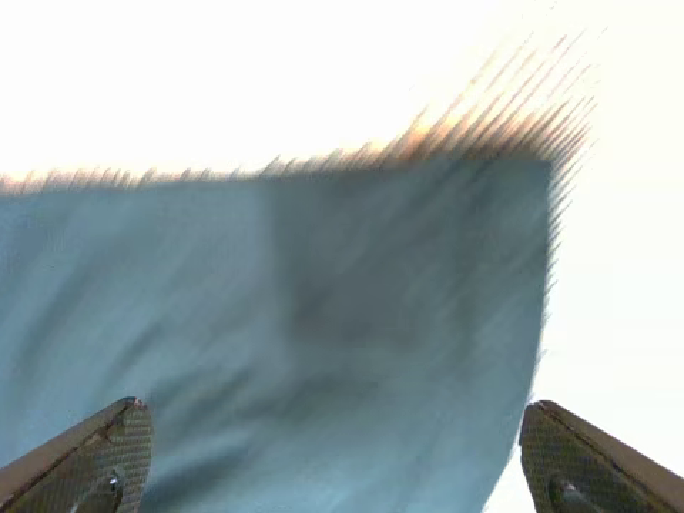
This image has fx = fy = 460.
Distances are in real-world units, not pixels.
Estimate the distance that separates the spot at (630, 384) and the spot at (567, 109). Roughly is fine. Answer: 12 centimetres.
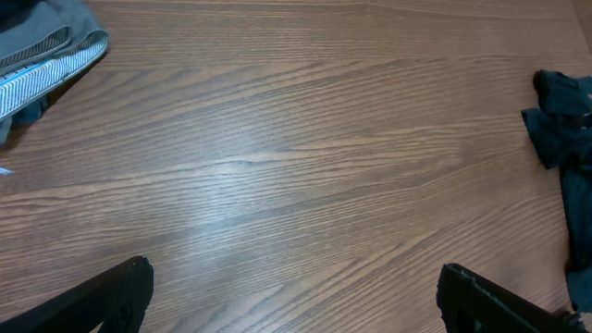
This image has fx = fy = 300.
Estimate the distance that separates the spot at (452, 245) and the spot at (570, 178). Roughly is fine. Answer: 33 centimetres.
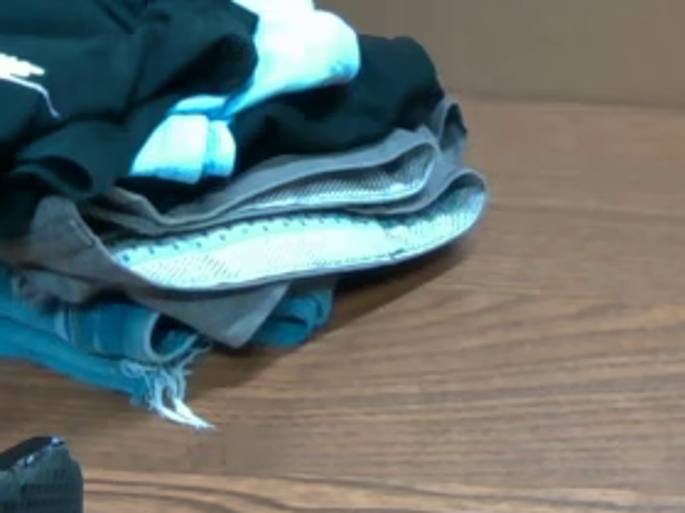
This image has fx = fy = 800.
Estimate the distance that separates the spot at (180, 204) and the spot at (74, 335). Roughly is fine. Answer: 7 centimetres.
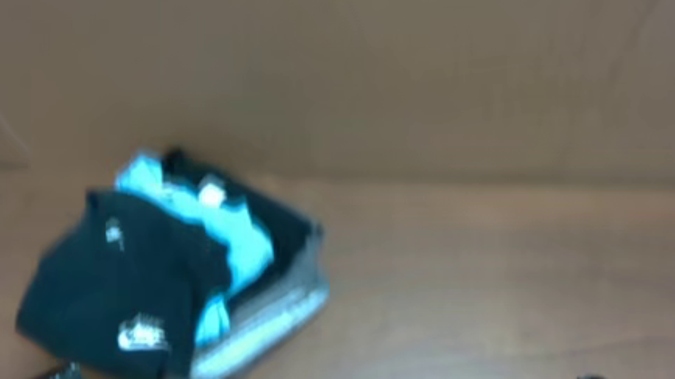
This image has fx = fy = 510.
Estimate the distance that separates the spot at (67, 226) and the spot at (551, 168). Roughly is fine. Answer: 72 centimetres.
